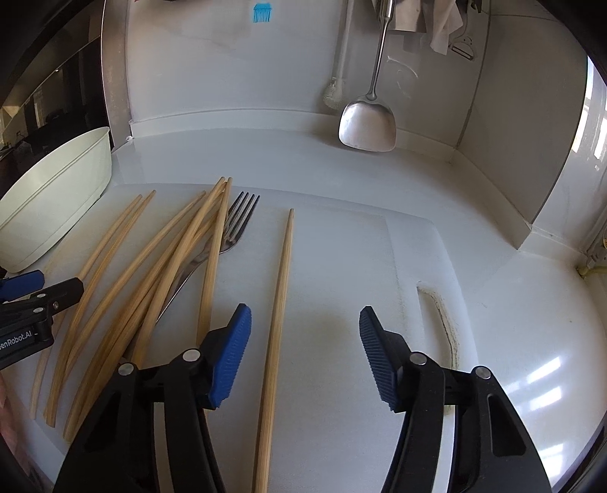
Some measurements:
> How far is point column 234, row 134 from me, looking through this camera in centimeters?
36.5 cm
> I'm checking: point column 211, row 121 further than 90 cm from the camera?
No
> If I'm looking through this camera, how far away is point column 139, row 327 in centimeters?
10.9 cm
